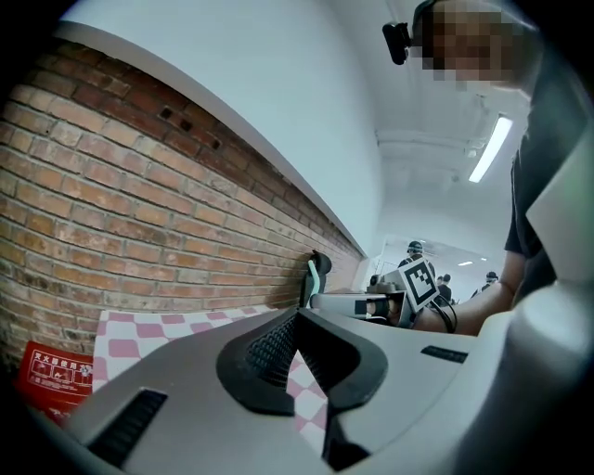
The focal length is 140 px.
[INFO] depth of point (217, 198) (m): 0.45
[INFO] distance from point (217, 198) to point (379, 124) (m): 2.08
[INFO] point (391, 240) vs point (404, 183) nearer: point (404, 183)
